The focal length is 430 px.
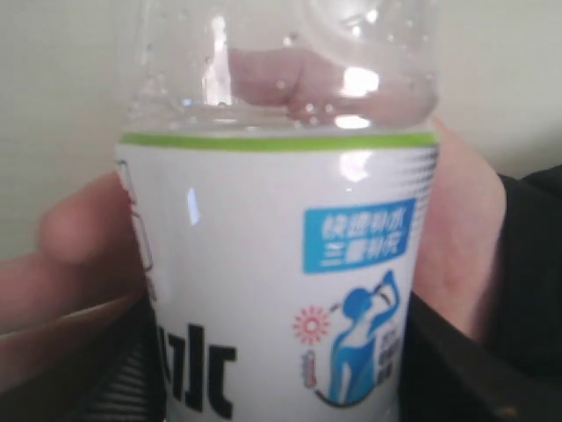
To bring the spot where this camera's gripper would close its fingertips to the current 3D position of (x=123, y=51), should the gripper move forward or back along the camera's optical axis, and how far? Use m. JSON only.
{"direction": "forward", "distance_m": 0.067}

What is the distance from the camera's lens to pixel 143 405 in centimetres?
8.9

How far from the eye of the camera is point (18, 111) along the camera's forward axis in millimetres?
189

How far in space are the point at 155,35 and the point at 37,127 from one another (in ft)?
0.216

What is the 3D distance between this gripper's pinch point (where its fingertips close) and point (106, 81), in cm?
13.3

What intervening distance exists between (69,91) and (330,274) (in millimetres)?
166

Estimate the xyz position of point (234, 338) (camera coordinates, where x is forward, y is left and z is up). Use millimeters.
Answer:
(70, 7, -23)

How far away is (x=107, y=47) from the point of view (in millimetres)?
188

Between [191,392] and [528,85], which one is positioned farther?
[528,85]

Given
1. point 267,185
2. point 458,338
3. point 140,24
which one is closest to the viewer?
point 267,185

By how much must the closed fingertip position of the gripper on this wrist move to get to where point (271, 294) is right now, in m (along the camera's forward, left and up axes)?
(-0.052, 0.003, 0.018)

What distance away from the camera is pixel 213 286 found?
6.9 cm

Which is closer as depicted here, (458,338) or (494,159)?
(458,338)

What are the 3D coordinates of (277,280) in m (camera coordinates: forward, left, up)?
(0.068, 0.000, -0.013)

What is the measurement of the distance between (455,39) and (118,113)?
0.155 metres

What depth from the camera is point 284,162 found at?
0.063m

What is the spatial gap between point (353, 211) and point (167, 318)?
3.8 cm

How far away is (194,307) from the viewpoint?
0.072m

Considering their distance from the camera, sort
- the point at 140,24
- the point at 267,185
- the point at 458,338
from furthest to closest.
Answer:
1. the point at 140,24
2. the point at 458,338
3. the point at 267,185

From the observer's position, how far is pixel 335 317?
0.071 metres

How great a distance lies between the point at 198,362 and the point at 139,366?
20mm

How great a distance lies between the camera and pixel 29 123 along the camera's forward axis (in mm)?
190

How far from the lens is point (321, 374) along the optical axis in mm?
72

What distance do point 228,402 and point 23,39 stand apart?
0.595ft

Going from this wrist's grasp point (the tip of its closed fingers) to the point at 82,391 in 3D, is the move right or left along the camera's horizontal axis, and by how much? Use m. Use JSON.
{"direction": "left", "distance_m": 0.032}

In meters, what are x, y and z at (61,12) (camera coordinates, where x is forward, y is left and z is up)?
(0.185, 0.092, 0.077)
